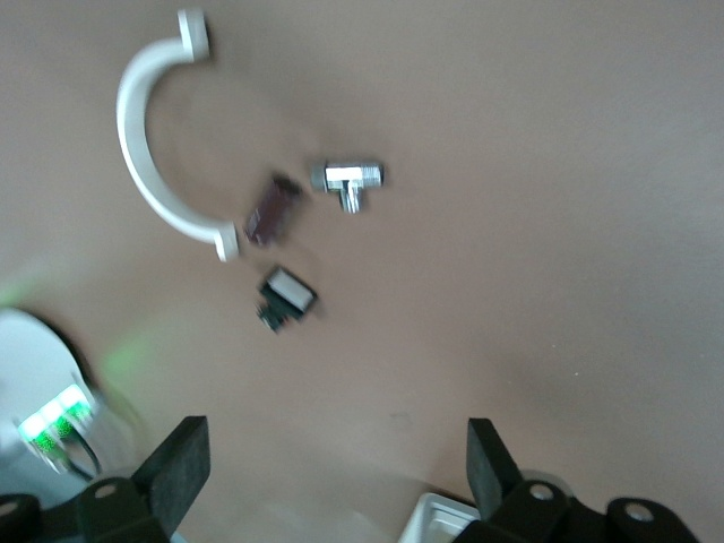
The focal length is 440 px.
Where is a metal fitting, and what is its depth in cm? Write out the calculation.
Position in the image: (351, 182)
Endpoints: (347, 163), (347, 212)
Size in pixels = 212 - 163 = 49 px
Physical size ~ 3.9 cm
Distance = focal length * physical size / size in pixels = 440 * 3.9 / 49 = 35.0 cm
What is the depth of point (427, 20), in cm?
30.2
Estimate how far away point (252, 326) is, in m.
0.470
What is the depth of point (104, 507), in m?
0.100
